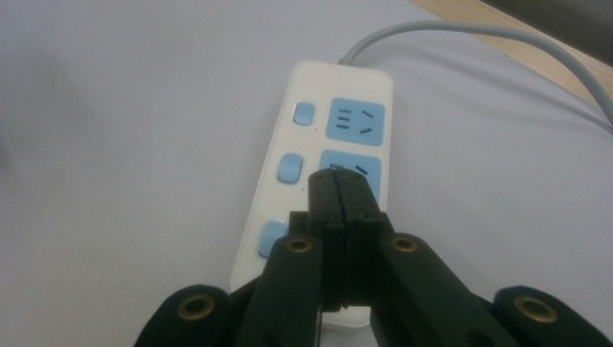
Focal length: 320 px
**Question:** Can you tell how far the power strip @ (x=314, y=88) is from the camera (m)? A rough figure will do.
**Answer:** 0.21 m

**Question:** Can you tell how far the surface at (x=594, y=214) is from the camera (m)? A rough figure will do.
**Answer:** 0.20 m

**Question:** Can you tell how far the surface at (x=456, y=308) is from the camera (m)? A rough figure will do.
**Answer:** 0.05 m

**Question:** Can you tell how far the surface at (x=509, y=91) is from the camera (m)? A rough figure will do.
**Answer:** 0.26 m

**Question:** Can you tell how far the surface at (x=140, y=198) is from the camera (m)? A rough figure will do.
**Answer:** 0.20 m

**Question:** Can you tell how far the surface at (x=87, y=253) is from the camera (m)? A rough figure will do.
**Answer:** 0.18 m

